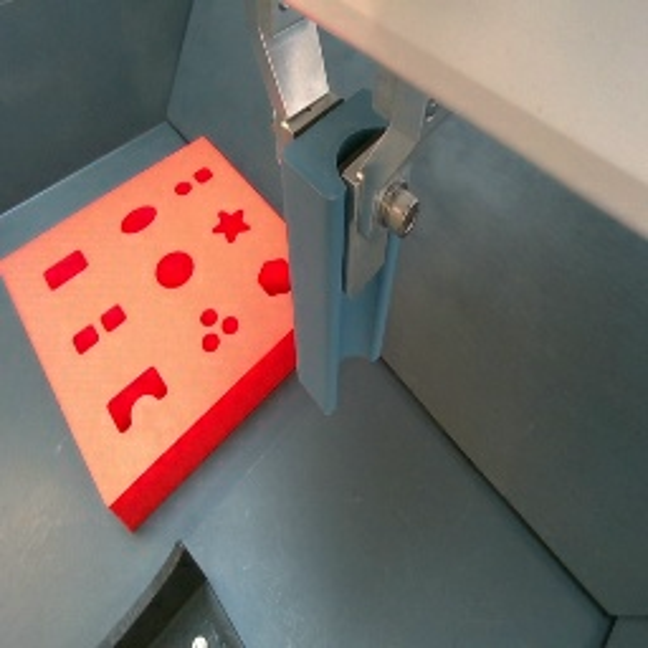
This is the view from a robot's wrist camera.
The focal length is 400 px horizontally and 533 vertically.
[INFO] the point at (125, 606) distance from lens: 29 cm
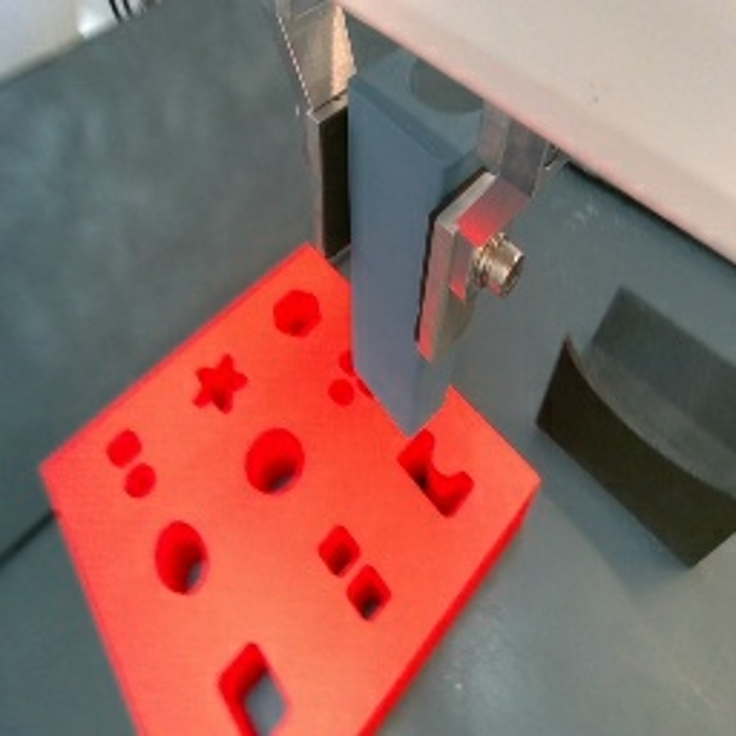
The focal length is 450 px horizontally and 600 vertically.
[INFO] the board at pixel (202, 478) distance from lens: 29 cm
